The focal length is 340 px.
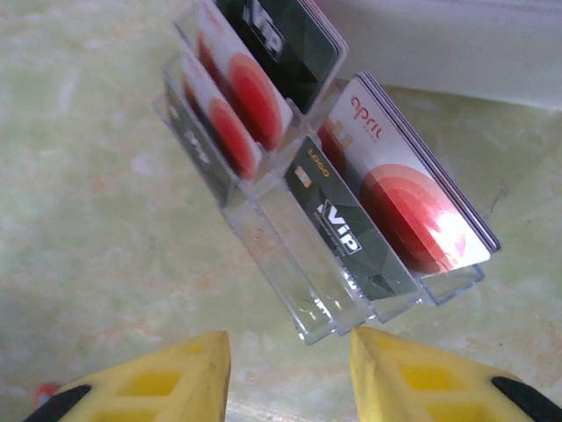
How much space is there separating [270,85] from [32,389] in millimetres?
317

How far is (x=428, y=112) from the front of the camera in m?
0.239

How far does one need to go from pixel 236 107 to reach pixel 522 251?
8.12 inches

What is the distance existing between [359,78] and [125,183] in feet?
0.713

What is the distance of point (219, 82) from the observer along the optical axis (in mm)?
202

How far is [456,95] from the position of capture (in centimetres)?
23.8

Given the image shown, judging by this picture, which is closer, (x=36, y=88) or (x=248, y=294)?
(x=248, y=294)

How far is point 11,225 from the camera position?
11.74 inches

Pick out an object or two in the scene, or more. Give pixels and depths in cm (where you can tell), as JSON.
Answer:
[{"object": "clear plastic stand", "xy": [307, 299]}, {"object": "thin rectangular credit cards", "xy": [338, 233], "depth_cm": 18.1}]

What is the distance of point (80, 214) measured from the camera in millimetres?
286

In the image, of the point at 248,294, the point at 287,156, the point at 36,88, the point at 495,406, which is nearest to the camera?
the point at 495,406

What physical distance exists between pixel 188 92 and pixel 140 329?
0.185 m

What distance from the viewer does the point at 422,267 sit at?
0.151 meters

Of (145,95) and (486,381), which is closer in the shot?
(486,381)

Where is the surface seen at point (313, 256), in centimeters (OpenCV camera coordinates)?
(2.2, 3.2, 24.8)

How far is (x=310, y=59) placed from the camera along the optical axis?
0.152 m

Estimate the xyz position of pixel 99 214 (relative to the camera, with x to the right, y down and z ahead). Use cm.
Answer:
(-15.3, 0.2, 28.3)

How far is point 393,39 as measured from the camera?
0.192 meters
